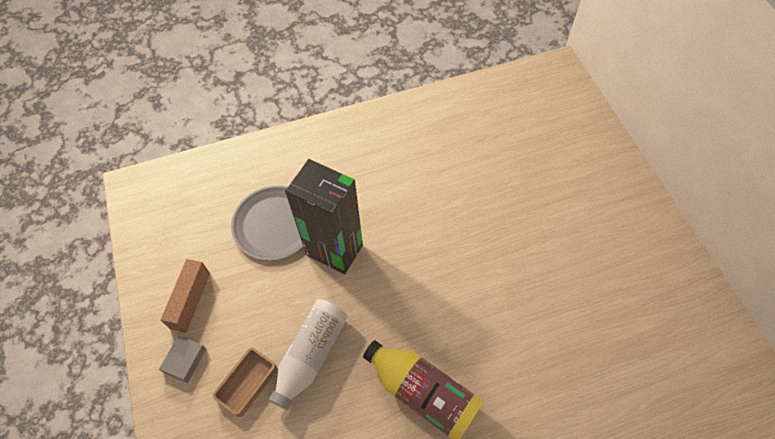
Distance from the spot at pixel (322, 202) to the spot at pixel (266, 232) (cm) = 24
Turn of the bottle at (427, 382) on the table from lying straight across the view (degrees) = 36
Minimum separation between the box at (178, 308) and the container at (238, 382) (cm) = 10
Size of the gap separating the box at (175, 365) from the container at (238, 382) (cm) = 5
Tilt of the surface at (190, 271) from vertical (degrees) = 90
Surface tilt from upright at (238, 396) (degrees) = 90
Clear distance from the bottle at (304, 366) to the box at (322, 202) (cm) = 7
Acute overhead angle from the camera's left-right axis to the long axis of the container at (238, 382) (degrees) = 56
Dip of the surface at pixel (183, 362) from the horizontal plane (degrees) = 0
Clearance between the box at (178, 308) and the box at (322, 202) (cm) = 15
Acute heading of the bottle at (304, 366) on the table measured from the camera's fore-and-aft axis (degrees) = 28
